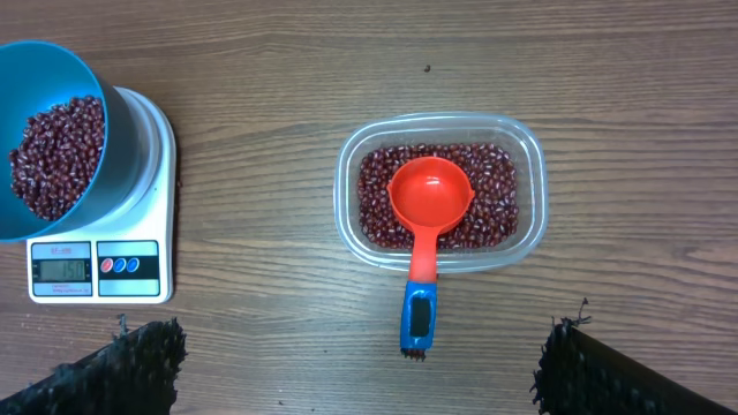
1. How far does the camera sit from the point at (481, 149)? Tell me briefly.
Approximately 319 millimeters.
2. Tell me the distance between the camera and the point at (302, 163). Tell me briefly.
It's about 378 millimeters away.
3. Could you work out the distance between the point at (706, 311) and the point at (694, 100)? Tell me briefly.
About 188 millimeters, straight-line.
